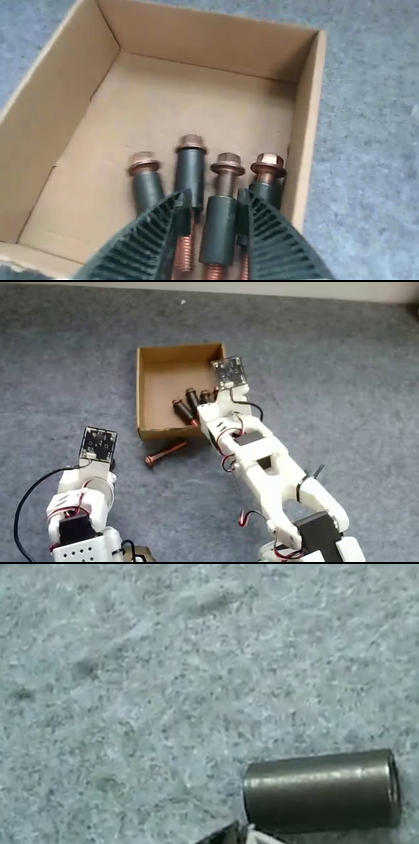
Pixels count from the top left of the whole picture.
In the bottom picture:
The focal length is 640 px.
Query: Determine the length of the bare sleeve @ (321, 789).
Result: Approx. 35 mm
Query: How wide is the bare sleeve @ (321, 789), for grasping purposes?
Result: Approx. 17 mm
